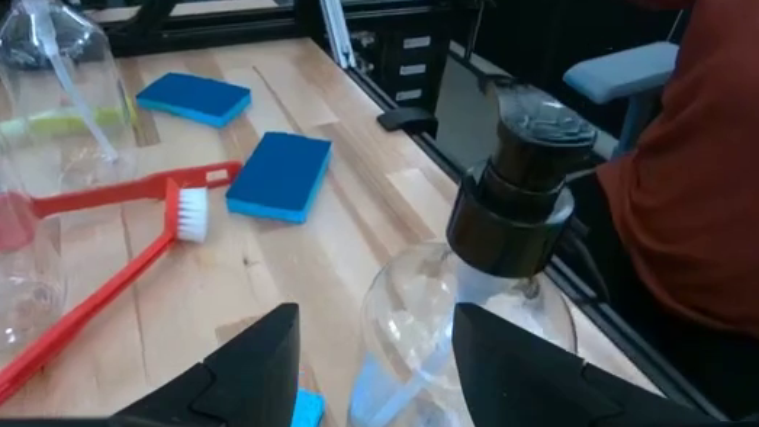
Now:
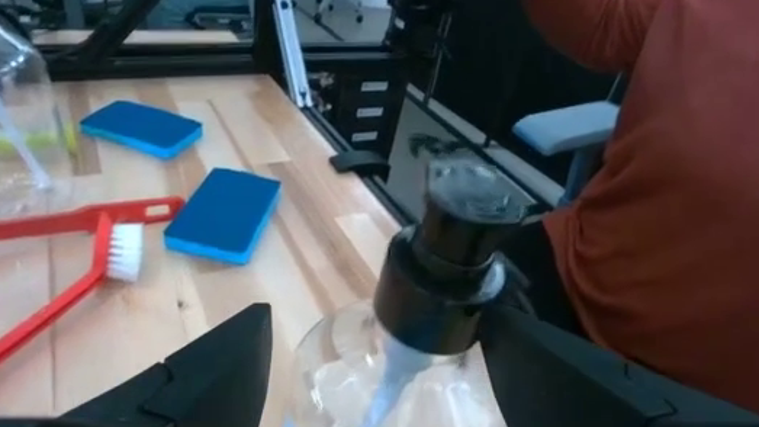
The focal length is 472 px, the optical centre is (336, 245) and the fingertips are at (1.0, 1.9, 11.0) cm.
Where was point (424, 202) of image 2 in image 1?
[497, 132]
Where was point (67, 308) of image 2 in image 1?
[145, 268]
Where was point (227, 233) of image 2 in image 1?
[284, 193]
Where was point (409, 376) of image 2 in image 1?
[482, 301]
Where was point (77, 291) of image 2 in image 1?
[152, 252]
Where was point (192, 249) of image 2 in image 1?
[253, 209]
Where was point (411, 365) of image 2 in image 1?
[483, 290]
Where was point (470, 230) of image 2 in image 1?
[544, 154]
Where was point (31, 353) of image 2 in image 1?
[118, 308]
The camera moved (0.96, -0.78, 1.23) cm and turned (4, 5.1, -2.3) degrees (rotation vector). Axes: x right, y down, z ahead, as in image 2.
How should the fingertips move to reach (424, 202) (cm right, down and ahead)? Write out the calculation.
Same point in image 1: (497, 132)
Lens distortion: small
Without the rotation = (497, 132) rotated by (-4, -5.1, 2.3) degrees = (453, 174)
Parallax in x = 453 - 424 = 29 px
Pixels from centre = 453 - 336 = 117 px
Depth = (focal length * move right - pixels from centre * move ahead) / parallax = (472 * 0.96 - 117 * 1.23) / 29 = (453.12 - 143.91) / 29 = 309.21 / 29 = 10.7 cm
Right of the camera = (x - centre x) * depth / focal length = (424 - 336) * 10.7 / 472 = 2.0 cm
Down from the camera = (y - centre y) * depth / focal length = (202 - 245) * 10.7 / 472 = -1.0 cm
Offset = (right, down, depth) - fingertips = (2.0, -1.0, 10.7) - (1.0, 1.9, 11.0) = (1.0, -2.9, -0.3) cm
Would the fingertips close on that exact spot? no
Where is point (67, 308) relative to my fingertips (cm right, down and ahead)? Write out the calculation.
Same point in image 1: (145, 268)
Lens distortion: small, but the point shifts too little to triangulate reliably
Depth: about 28.7 cm
Right of the camera: about -16.5 cm
Down from the camera: about 3.9 cm
Offset = (right, down, depth) - fingertips = (-16.5, 3.9, 28.7) - (1.0, 1.9, 11.0) = (-17.5, 2.0, 17.7) cm
Would the fingertips close on that exact spot? no
